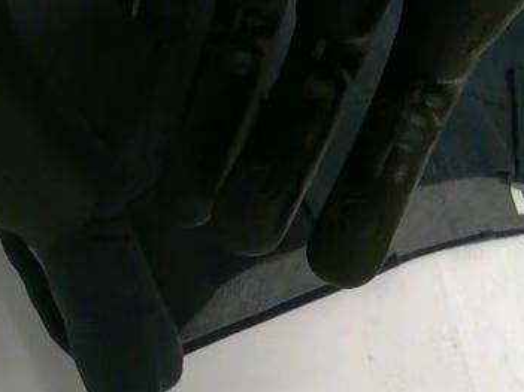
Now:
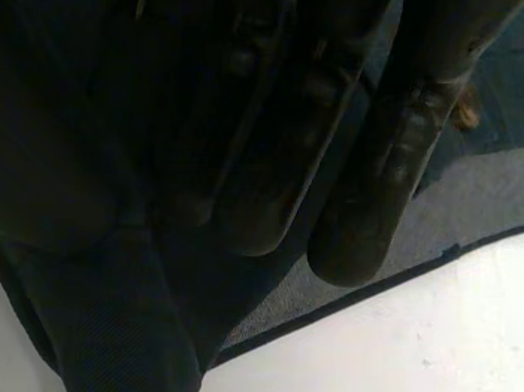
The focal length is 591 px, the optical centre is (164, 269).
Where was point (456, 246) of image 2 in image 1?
[394, 256]
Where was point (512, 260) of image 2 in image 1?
[453, 267]
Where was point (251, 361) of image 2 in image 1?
[213, 356]
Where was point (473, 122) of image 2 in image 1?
hidden
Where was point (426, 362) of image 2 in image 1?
[371, 358]
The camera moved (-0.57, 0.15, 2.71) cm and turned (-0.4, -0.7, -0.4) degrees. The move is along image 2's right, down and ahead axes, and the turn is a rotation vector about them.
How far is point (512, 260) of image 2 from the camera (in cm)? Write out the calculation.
Same point in image 1: (453, 267)
Lens distortion: small
Without the rotation = (453, 267) rotated by (0.4, 0.7, 0.4) degrees = (462, 265)
Parallax in x = 462 - 512 = -50 px
Pixels from centre = 462 - 164 = 298 px
Depth = (focal length * move right - pixels from centre * move ahead) / parallax = (591 * (-0.57) - 298 * 2.71) / (-50) = (-336.87 - 807.58) / (-50) = -1144.45 / (-50) = 22.9 cm
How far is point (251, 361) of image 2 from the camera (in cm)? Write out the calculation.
Same point in image 1: (213, 356)
Lens distortion: small
Without the rotation = (213, 356) rotated by (0.4, 0.7, 0.4) degrees = (220, 352)
Parallax in x = 220 - 251 = -31 px
Pixels from centre = 220 - 164 = 56 px
Depth = (focal length * move right - pixels from centre * move ahead) / parallax = (591 * (-0.57) - 56 * 2.71) / (-31) = (-336.87 - 151.76) / (-31) = -488.63 / (-31) = 15.8 cm
